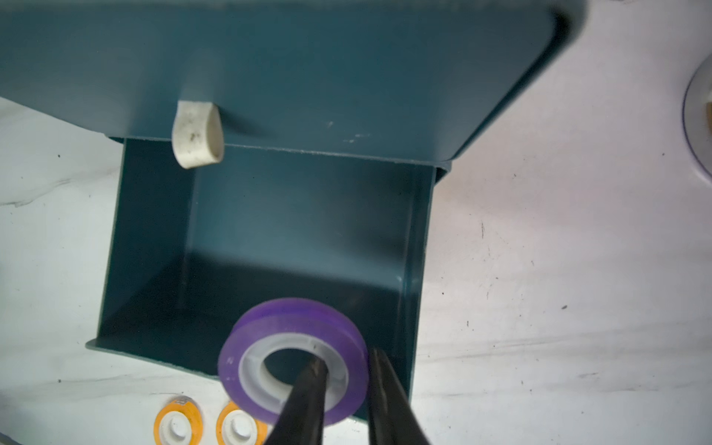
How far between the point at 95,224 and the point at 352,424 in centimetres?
36.9

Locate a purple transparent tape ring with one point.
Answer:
(228, 364)

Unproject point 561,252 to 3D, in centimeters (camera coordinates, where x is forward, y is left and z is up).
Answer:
(23.6, -20.3, -2.7)

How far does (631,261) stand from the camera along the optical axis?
22.8 centimetres

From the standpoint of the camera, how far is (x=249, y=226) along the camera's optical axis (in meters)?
0.20

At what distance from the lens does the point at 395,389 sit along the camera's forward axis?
0.07 metres

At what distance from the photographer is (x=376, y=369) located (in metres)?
0.08

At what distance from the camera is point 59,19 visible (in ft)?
0.19

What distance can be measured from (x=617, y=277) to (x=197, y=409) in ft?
1.43

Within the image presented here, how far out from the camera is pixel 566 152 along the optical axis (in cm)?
24.3

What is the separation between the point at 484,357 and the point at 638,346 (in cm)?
13.1

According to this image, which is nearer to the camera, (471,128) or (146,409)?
(471,128)

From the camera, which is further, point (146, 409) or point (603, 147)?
point (146, 409)

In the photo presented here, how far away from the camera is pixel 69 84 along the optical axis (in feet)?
0.28

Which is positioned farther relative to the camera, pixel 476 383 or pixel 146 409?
pixel 146 409

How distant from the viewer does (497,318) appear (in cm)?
23.8

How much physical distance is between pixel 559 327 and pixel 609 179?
5.47 inches

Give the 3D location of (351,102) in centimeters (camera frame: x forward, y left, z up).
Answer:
(7.1, -0.1, 3.2)
